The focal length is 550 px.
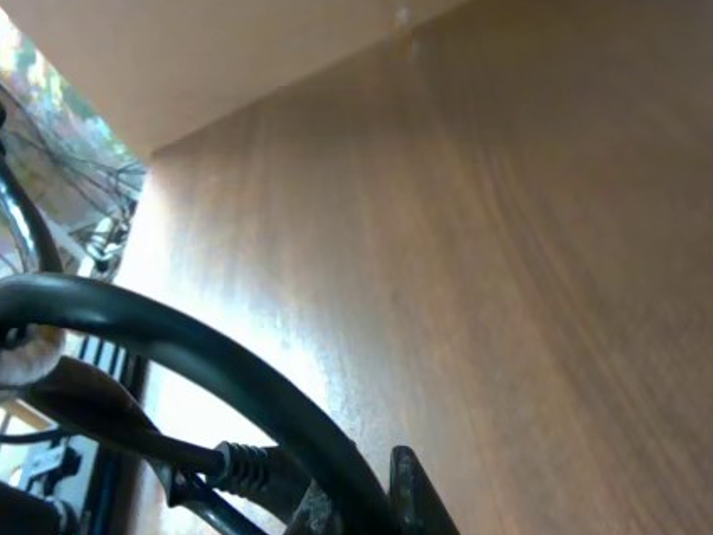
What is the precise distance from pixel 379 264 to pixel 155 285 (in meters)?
0.249

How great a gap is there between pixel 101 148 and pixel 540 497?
2.682 metres

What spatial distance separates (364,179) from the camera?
524 millimetres

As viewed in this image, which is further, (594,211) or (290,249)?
(290,249)

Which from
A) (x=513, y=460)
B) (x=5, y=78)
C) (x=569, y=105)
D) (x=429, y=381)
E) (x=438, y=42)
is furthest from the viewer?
(x=5, y=78)

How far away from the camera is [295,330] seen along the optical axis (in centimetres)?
42.7

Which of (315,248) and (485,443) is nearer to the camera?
(485,443)

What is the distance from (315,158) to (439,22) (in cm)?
26.2

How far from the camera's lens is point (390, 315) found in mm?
396

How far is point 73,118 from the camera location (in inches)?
96.51

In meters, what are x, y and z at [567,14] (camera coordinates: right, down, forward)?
(0.226, -0.271, 0.576)

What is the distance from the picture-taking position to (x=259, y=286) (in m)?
0.481

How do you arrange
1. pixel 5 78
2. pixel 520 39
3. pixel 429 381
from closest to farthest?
pixel 429 381 → pixel 520 39 → pixel 5 78

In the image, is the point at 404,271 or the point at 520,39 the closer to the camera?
the point at 404,271

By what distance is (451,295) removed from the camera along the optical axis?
38.5 centimetres

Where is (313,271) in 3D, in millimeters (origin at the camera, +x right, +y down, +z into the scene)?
(-36, 4, 465)

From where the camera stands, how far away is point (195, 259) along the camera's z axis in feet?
1.815

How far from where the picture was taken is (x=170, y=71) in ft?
2.357

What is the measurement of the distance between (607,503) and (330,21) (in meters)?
0.625

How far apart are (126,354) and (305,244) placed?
17.7cm

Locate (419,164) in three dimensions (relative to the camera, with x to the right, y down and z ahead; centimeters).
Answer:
(5.9, -9.5, 50.5)

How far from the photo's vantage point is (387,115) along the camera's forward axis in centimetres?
58.6
